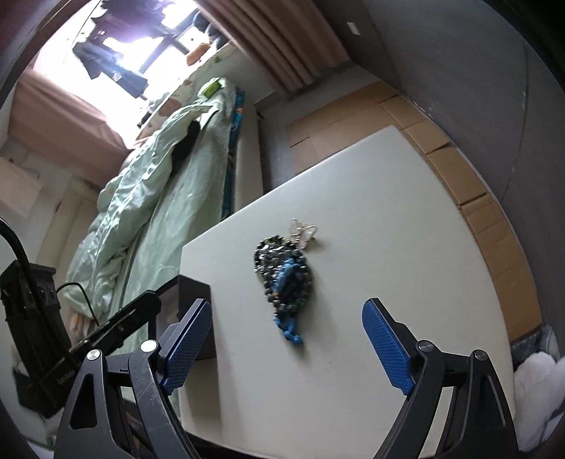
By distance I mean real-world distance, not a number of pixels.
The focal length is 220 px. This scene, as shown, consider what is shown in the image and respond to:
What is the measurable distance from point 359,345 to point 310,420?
0.091 metres

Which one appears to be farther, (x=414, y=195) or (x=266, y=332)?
(x=266, y=332)

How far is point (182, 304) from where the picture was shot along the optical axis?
25.3 centimetres

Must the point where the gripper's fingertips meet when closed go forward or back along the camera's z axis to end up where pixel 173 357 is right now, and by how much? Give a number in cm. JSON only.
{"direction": "back", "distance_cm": 6.4}

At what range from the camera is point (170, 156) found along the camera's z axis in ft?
2.116

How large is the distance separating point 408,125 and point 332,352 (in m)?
0.924

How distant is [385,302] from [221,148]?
754mm

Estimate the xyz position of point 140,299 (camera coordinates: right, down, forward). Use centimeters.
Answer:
(-10.1, 3.9, 12.3)

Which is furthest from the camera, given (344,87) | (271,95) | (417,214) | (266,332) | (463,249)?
(271,95)

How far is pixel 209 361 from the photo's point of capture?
0.256 metres

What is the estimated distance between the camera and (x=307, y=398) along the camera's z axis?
0.556ft

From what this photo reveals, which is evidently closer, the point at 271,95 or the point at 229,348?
the point at 229,348

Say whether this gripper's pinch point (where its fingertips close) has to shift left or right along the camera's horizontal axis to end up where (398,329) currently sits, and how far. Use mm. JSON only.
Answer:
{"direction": "right", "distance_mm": 47}

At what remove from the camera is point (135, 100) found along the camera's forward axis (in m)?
1.707

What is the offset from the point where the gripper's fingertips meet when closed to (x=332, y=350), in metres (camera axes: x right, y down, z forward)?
(0.042, 0.063, 0.051)

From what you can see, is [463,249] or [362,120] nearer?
[463,249]

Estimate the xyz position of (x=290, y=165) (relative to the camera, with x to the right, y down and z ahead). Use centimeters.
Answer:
(2.3, -37.8, 102.0)

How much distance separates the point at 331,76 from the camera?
3.929 ft

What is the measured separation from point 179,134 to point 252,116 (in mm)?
681

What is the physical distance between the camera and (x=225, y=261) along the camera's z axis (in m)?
0.315

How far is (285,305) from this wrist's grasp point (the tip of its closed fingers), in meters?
0.090

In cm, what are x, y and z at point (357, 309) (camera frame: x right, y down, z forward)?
(6.5, 6.1, 18.3)

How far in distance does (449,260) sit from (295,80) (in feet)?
4.957

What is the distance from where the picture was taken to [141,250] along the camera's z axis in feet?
1.936

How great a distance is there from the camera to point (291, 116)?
1.223 m

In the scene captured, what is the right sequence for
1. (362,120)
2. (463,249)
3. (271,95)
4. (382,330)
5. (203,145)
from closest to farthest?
1. (382,330)
2. (463,249)
3. (203,145)
4. (362,120)
5. (271,95)

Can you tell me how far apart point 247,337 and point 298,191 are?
19.7 centimetres
